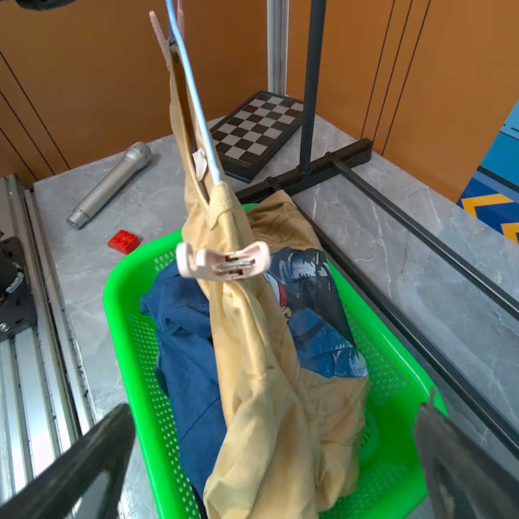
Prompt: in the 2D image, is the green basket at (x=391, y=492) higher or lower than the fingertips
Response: Lower.

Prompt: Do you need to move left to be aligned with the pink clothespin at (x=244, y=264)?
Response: Yes.

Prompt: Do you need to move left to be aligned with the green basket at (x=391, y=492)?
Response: No.

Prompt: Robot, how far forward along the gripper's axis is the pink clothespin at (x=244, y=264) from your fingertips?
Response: 69 millimetres.

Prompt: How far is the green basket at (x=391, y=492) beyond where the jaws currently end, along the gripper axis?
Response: 73 millimetres.

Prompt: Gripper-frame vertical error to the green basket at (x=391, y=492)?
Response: 190 millimetres down.

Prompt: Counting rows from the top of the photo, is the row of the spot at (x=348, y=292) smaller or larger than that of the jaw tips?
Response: Smaller.

